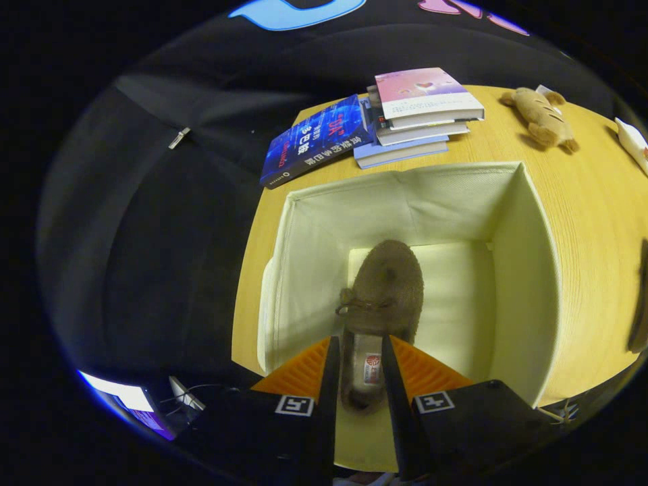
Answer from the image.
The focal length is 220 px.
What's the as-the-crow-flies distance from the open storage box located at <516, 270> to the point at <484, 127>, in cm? 35.7 centimetres.
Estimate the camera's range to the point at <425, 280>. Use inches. 9.9 inches.
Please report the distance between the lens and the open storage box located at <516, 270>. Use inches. 5.2 inches.
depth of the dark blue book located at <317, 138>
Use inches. 15.0 inches.
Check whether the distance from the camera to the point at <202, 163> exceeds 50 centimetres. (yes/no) Yes.
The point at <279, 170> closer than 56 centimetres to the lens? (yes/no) Yes.
